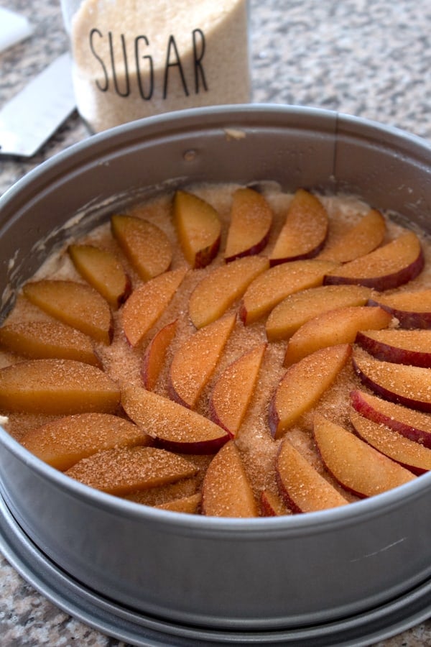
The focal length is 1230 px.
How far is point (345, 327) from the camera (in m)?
0.595
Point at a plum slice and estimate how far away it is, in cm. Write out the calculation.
Position in the image: (131, 469)
Opposite edges: (65, 472), (194, 466)
Apparent size = √((194 − 65)² + (472 − 466)²) = 129 px
Physical size ≈ 5.6 cm
Depth = focal length × physical size / apparent size = 1230 × 5.6 / 129 = 53.4 cm
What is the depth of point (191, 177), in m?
0.680
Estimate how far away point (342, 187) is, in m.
0.673
